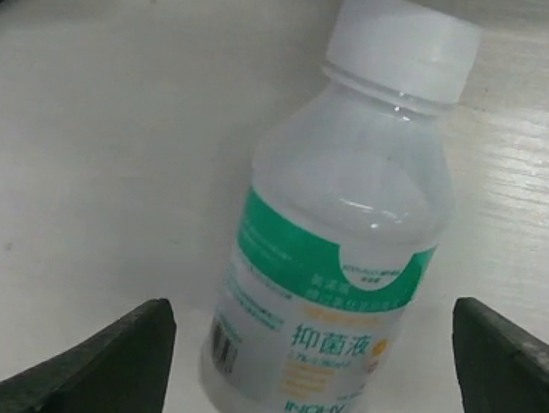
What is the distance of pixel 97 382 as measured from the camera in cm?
9.8

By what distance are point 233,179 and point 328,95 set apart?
2.23 inches

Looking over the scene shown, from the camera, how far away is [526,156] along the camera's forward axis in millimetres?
144

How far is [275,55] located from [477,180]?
2.38 inches

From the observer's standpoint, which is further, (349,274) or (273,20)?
(273,20)

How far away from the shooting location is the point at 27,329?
0.185m

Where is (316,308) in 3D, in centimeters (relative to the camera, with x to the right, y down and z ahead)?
(0.9, 2.1, 11.8)

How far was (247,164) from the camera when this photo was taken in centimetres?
15.5

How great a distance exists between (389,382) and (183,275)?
7.1 centimetres

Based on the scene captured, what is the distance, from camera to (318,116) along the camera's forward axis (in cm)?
10.8

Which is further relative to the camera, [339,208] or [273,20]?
[273,20]

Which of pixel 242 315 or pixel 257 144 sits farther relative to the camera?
pixel 257 144

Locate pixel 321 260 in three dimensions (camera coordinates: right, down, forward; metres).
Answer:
(0.009, 0.011, 0.114)

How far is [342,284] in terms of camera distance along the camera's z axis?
0.378 feet

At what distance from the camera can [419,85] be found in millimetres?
102

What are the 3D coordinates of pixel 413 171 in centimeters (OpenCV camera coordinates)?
(2.7, -0.7, 11.2)

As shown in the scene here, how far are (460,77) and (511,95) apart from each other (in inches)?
1.52

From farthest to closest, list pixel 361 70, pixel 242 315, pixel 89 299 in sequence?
pixel 89 299 → pixel 242 315 → pixel 361 70

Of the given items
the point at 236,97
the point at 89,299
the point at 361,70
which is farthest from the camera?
the point at 89,299

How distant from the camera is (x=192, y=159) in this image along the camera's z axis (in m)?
0.157

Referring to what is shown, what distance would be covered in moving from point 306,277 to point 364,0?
0.172 feet

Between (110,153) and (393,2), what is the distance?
0.092 metres

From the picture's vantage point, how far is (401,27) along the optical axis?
0.320 ft
